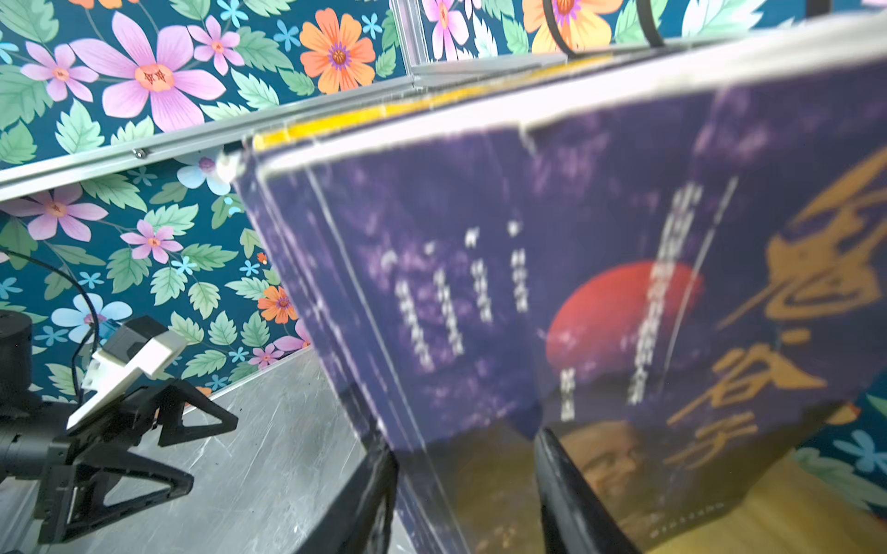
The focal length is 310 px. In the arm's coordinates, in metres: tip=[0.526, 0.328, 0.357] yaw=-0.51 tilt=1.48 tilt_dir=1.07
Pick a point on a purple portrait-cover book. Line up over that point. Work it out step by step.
Purple portrait-cover book: at (614, 275)
Where the gripper would land: (459, 445)
Gap right in the picture ≈ 0.043 m
Gap up in the picture ≈ 0.008 m
Picture right, in the arm's axes = (cos(yaw), sin(yaw)) = (cos(-0.51), sin(-0.51)) = (0.873, -0.488)
Picture up, in the arm's axes = (-sin(yaw), cos(yaw)) = (0.488, 0.873)
Move = gap right × picture right + gap up × picture up = 0.043 × (0.873, -0.488) + 0.008 × (0.488, 0.873) = (0.041, -0.014) m
Target = tip + move = (0.526, 0.328) + (0.041, -0.014) = (0.567, 0.314) m
Distance to move = √(0.041² + (-0.014)²) = 0.043 m
Lined up already (within 0.02 m)? 0.043 ≥ 0.02, so no
